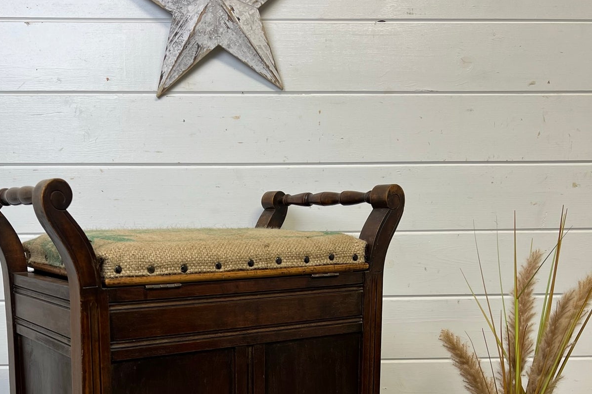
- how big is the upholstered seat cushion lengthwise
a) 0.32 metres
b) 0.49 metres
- b
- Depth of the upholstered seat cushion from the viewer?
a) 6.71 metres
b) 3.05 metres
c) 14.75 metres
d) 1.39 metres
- d
